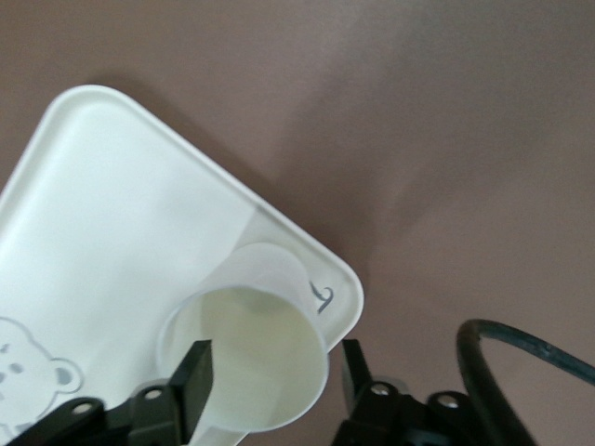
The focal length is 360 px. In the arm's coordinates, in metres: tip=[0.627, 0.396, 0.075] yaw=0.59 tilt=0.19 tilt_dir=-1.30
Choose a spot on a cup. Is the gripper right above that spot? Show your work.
Cup: at (253, 306)
Going straight down, the gripper lands at: (288, 280)
Gap right in the picture ≈ -0.023 m
Gap up in the picture ≈ -0.015 m
Picture right, in the arm's axes = (cos(yaw), sin(yaw)) = (cos(0.59), sin(0.59)) = (0.831, 0.556)
Picture up, in the arm's axes = (-sin(yaw), cos(yaw)) = (-0.556, 0.831)
Move = gap right × picture right + gap up × picture up = -0.023 × (0.831, 0.556) + (-0.015) × (-0.556, 0.831) = (-0.011, -0.025) m
Target = tip + move = (0.627, 0.396) + (-0.011, -0.025) = (0.616, 0.371) m
Length of the move = √((-0.011)² + (-0.025)²) = 0.027 m
Lined up (within 0.02 m)? 0.027 ≥ 0.02, so no
